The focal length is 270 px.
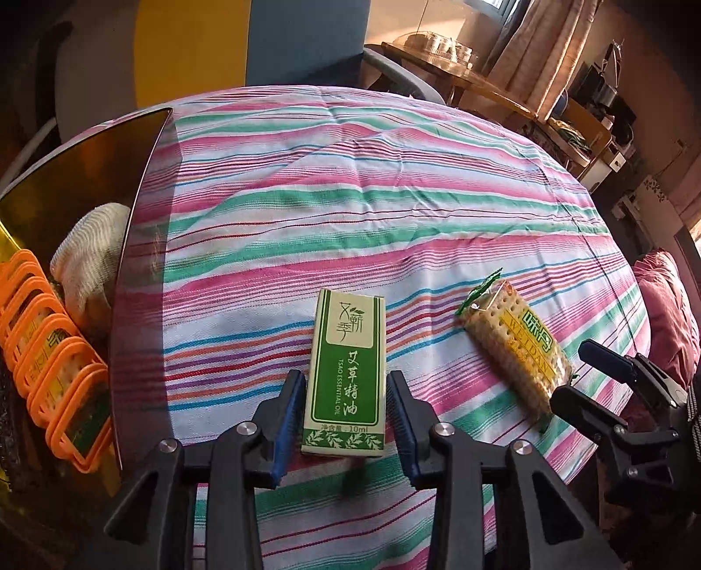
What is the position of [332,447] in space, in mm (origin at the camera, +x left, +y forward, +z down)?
(5, 91, 52)

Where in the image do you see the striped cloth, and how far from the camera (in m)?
(394,197), 0.207 m

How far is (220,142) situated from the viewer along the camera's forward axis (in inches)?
8.05

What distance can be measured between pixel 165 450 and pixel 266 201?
0.16 metres

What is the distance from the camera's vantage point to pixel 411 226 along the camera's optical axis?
7.61 inches

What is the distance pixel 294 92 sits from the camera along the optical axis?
0.28 meters

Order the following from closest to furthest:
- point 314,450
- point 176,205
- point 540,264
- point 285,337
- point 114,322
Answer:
1. point 114,322
2. point 314,450
3. point 285,337
4. point 176,205
5. point 540,264

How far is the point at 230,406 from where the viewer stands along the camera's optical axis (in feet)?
0.37

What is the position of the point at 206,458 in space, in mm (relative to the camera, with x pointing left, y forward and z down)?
(42, 65, 46)

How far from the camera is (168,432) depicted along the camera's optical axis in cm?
9.7

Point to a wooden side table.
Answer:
(482, 83)

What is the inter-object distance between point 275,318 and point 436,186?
0.20 metres

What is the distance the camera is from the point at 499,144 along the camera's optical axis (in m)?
0.34

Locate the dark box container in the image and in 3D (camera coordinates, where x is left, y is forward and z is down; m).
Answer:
(136, 263), at (0.093, 0.093, -0.019)

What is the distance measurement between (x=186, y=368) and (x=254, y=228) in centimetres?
9.6

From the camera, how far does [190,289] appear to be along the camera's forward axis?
0.446 feet

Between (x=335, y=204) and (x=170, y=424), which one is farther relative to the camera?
(x=335, y=204)

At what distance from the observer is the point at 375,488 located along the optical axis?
0.10 meters

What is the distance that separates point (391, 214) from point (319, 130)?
133 millimetres

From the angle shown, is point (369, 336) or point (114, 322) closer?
point (114, 322)
